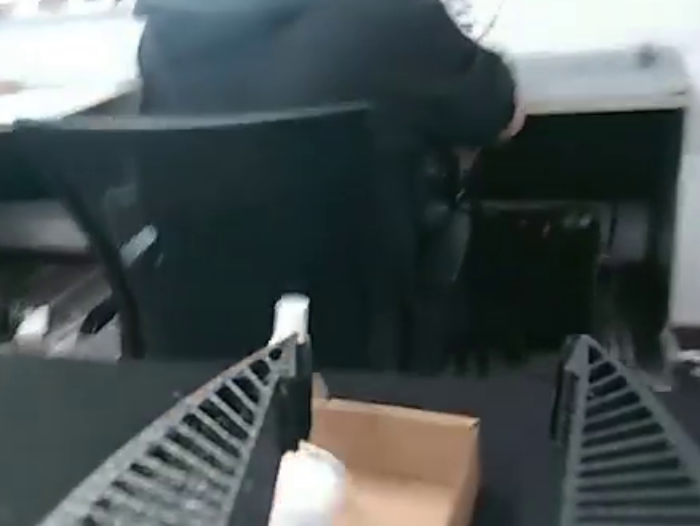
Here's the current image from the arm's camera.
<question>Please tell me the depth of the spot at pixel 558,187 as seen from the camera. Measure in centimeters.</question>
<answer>I'd estimate 158.0 cm.</answer>
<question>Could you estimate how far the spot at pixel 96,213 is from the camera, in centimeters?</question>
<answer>About 83.8 cm from the camera.</answer>
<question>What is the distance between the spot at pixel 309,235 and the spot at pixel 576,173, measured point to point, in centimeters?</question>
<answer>93.4 cm or so.</answer>
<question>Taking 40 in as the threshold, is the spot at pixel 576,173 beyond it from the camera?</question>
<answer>Yes</answer>
